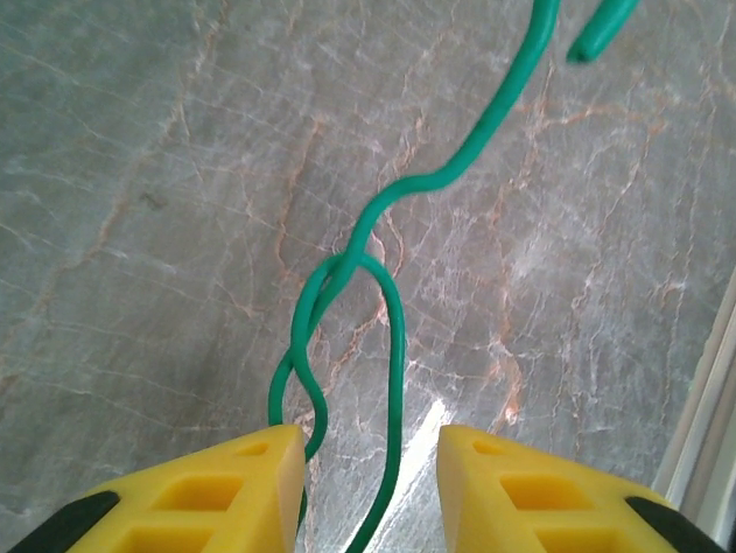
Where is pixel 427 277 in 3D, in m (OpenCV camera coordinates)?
(0.023, 0.000, 0.181)

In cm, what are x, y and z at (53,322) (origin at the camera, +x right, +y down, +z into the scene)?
(-9.5, 1.4, 13.7)

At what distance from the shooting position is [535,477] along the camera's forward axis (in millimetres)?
72

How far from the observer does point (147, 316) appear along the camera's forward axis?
0.146 meters

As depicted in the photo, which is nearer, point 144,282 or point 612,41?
point 144,282

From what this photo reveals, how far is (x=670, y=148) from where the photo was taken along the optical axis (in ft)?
0.800

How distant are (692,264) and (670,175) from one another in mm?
48

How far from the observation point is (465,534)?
6.9 cm

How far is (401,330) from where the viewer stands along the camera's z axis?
17.3cm

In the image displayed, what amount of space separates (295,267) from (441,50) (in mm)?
122

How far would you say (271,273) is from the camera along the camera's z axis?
162 millimetres

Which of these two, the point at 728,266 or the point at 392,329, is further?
the point at 728,266

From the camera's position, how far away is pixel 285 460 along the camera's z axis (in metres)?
0.077

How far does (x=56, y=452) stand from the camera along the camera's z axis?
0.131m

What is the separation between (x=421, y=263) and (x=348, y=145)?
5.5cm

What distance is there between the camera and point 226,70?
171 millimetres

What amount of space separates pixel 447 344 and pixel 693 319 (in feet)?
0.450

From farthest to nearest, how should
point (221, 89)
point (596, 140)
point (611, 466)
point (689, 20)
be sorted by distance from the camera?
point (689, 20) → point (596, 140) → point (611, 466) → point (221, 89)

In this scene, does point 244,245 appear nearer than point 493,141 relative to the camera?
Yes

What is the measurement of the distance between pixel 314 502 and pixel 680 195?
0.233 meters

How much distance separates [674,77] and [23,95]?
30.9 centimetres

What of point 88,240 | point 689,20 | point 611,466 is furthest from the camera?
point 689,20

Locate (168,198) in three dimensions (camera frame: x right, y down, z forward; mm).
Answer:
(-68, -26, 155)
